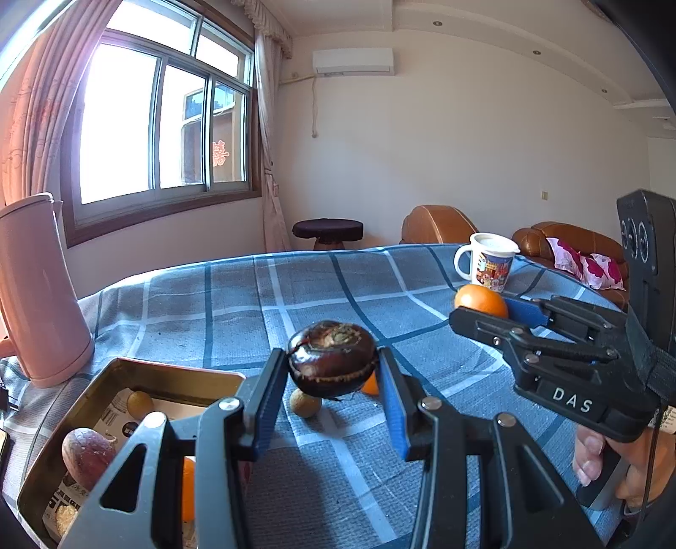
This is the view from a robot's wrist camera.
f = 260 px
Hey, which is nearer the camera, the small yellow fruit at column 140, row 403 or the spot at pixel column 434, row 139? the small yellow fruit at column 140, row 403
Hey, which is nearer the camera, the orange at column 481, row 301 or the spot at pixel column 427, row 90? the orange at column 481, row 301
Hey, which is nearer the camera, the metal tin at column 178, row 374 or the spot at pixel column 382, row 116? the metal tin at column 178, row 374
Hey, which is nearer the camera, the dark brown round fruit at column 333, row 359 or the small brown fruit at column 305, row 403? the dark brown round fruit
Hey, which is nearer the camera, the spot at pixel column 233, row 191 or the spot at pixel column 302, row 154? the spot at pixel column 233, row 191
Hey, which is nearer the camera, the spot at pixel column 485, row 207 or the spot at pixel column 208, row 94? the spot at pixel column 208, row 94
How far off is the small yellow fruit at column 140, row 403 from the orange at column 481, row 301 in centimeters? Roughly is fine. Say it as you would aloud. twenty-eight centimetres
